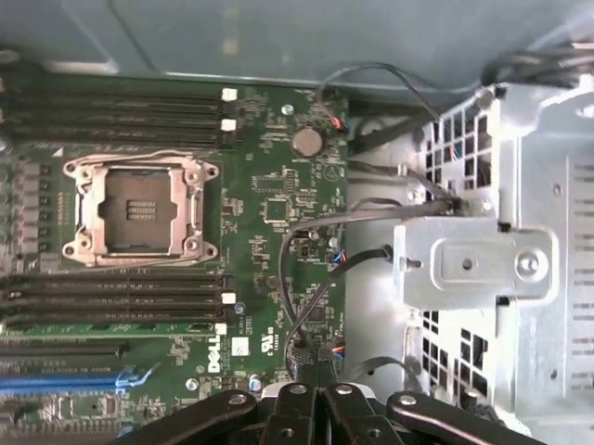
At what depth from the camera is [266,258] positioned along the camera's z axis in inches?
10.22

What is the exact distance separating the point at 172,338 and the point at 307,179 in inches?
5.78

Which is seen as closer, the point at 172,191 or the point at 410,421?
the point at 410,421

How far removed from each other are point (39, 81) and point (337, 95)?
202 mm

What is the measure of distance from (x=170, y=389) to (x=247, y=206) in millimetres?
139

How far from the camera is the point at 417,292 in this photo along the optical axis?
0.613ft

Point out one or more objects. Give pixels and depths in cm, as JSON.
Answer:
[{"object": "empty CPU socket", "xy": [140, 209], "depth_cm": 24.8}]

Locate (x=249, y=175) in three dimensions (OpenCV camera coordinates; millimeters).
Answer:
(-33, -36, 258)

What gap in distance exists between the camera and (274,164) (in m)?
0.261

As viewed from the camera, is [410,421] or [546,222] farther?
[546,222]

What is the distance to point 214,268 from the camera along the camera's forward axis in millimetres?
255

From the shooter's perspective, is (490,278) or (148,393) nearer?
(490,278)

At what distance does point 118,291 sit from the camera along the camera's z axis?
24.6cm

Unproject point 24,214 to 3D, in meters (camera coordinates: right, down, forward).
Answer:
(-0.179, -0.008, 0.237)

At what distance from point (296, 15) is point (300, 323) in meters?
0.178

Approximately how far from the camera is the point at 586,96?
144 millimetres

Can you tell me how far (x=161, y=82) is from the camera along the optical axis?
250mm

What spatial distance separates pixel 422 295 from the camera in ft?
0.615
